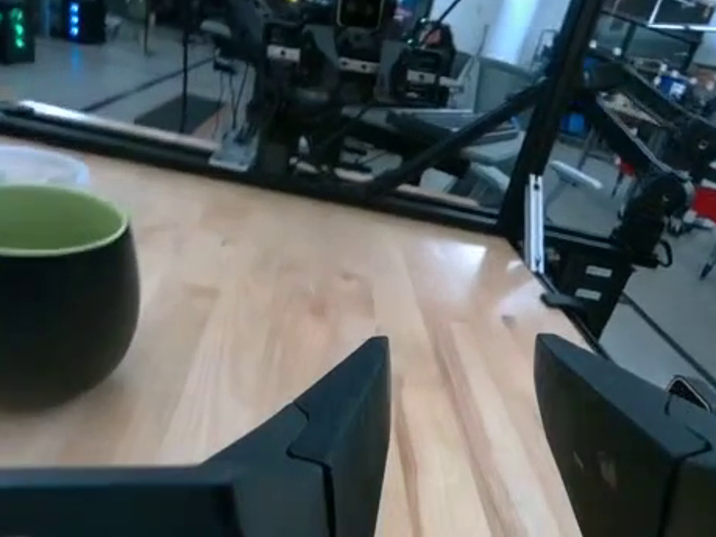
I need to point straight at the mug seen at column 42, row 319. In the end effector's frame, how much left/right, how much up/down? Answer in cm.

In the tool frame, pointing the fingers straight at the mug seen at column 42, row 319 calls for a shift of 18.9 cm left and 5.3 cm down.

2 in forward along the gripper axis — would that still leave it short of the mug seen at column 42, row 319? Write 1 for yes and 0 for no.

1

